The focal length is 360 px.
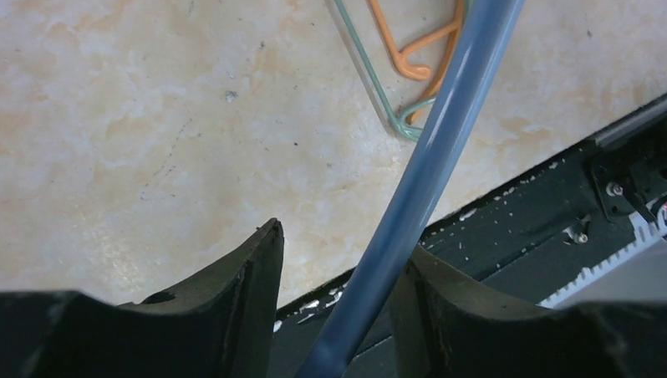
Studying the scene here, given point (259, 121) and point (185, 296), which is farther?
point (259, 121)

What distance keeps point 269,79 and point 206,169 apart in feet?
0.265

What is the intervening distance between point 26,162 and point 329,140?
0.209 metres

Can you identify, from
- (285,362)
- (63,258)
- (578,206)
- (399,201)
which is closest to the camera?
(399,201)

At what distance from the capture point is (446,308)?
68mm

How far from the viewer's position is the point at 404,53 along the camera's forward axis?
0.280 meters

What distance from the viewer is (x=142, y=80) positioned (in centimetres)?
24.8

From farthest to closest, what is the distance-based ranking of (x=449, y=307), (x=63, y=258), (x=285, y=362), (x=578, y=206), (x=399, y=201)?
1. (x=578, y=206)
2. (x=285, y=362)
3. (x=63, y=258)
4. (x=399, y=201)
5. (x=449, y=307)

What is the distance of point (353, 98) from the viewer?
0.282 metres

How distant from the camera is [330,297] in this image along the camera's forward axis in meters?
0.300

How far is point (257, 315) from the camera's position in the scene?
10.0cm

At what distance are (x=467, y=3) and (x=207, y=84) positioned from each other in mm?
214

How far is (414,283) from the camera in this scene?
91 mm

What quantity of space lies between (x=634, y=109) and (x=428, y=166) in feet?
1.229

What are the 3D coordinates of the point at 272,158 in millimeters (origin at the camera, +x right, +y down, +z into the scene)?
(-47, -23, 275)

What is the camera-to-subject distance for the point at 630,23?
0.328 m

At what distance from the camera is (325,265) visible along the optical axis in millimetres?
296

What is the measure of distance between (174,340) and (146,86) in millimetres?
245

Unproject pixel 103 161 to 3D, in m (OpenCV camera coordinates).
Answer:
(-0.161, -0.019, 0.249)

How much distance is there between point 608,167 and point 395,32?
237 millimetres

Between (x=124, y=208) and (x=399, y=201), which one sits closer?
(x=399, y=201)

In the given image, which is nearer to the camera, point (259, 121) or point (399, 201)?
point (399, 201)

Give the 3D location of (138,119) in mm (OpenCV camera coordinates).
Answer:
(-137, -49, 251)
